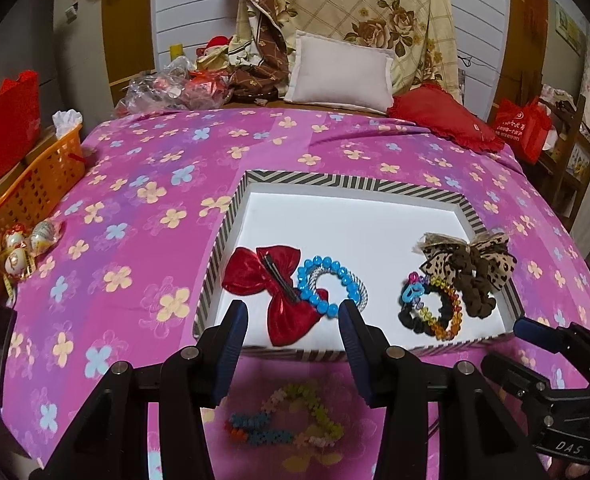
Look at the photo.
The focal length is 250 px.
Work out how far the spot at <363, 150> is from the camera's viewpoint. The camera is 0.454 metres from the spot at <363, 150>.
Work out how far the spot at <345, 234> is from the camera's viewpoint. The camera is 0.285 metres from the spot at <345, 234>.
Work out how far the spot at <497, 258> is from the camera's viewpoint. The camera is 0.219 metres from the spot at <497, 258>.
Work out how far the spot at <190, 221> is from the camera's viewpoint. The camera is 0.296 metres from the spot at <190, 221>.
